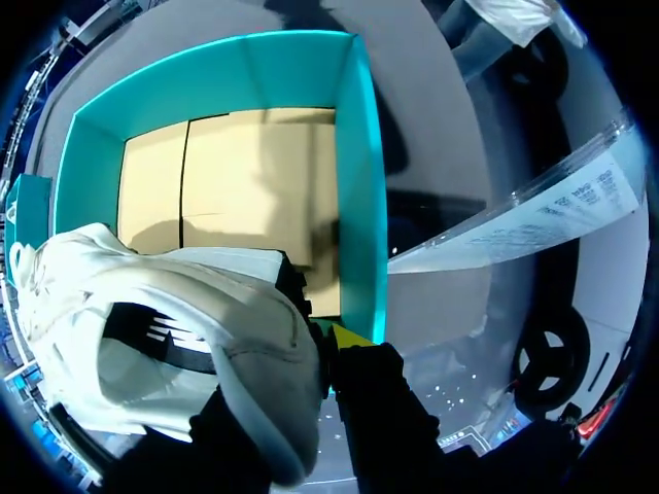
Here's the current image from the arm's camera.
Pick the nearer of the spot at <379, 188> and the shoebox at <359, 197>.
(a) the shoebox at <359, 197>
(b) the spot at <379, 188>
b
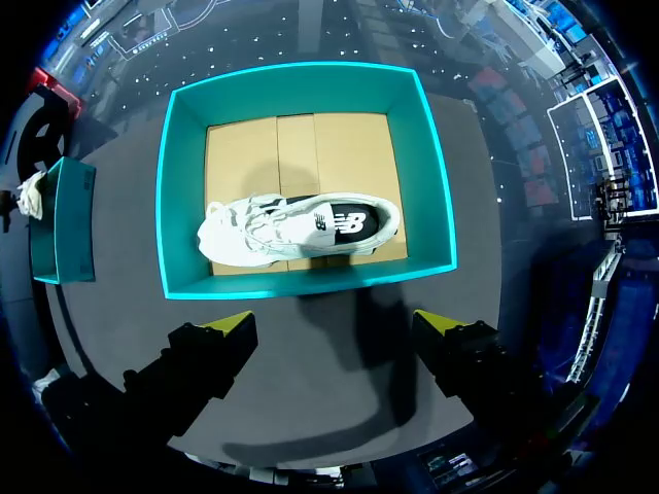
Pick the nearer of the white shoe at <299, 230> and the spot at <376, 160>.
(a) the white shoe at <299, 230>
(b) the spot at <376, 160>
a
